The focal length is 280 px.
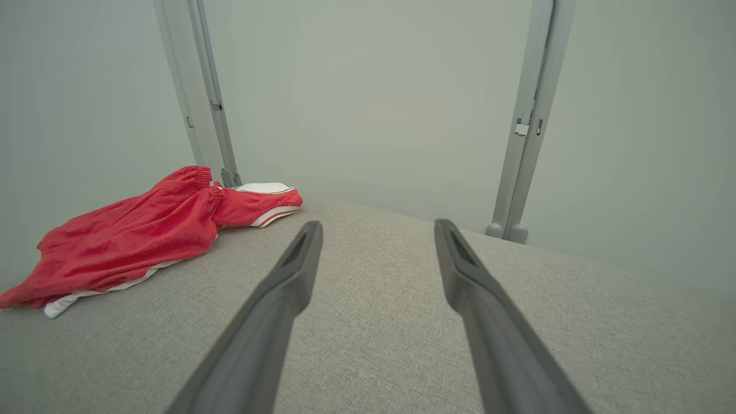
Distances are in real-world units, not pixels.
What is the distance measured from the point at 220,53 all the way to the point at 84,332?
88.8 cm

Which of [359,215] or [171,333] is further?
[359,215]

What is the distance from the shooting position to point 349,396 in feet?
0.684

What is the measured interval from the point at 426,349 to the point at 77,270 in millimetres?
393

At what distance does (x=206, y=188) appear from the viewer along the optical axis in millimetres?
411

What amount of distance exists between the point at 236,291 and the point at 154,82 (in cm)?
80.7

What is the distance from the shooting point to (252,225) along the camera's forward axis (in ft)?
1.401

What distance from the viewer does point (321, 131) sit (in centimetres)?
82.7

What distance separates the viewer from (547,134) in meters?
0.588

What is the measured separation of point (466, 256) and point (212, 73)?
42.99 inches

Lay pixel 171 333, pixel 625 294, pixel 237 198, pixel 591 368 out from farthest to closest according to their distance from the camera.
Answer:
pixel 237 198 → pixel 625 294 → pixel 171 333 → pixel 591 368

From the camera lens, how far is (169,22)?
0.786 meters

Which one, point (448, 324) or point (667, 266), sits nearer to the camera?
point (448, 324)

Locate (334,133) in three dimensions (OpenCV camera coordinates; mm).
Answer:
(-95, -208, 808)

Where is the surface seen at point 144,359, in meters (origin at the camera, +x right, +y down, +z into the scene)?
(-0.200, 0.136, 0.243)

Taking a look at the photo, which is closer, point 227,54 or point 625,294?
point 625,294

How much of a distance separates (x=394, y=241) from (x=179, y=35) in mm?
919

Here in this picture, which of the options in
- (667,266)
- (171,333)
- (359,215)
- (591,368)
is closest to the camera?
(591,368)

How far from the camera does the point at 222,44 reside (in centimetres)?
86.9

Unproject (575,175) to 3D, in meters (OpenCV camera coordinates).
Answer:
(0.439, -0.065, 0.593)

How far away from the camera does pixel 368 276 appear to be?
1.068ft

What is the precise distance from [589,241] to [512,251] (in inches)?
14.94

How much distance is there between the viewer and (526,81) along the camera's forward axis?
0.563m
